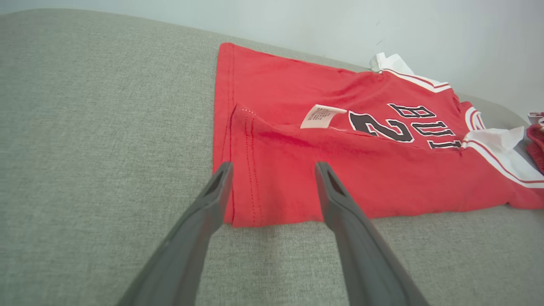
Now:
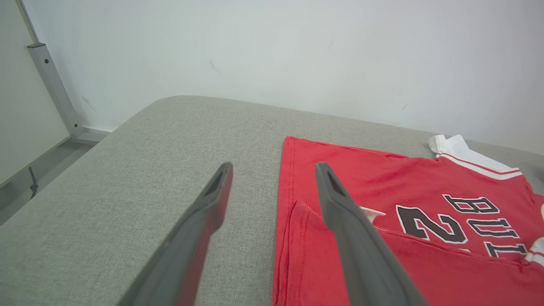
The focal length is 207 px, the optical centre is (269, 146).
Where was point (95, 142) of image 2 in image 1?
out of view
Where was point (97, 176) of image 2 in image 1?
out of view
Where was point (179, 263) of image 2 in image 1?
on the gripper
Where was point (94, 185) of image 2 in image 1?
out of view
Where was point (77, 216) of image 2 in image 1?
out of view
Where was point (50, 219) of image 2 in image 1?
out of view
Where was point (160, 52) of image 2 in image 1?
out of view
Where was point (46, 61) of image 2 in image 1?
out of view
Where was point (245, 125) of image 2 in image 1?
[146, 66]
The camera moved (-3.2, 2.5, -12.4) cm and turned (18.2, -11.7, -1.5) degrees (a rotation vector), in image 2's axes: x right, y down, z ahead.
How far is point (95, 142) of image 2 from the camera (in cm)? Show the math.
Match in image 1: out of view, so can't triangulate
Estimated depth ≈ 68.2 cm
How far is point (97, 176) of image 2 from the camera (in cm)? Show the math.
Match in image 1: out of view, so can't triangulate
Estimated depth ≈ 25.0 cm
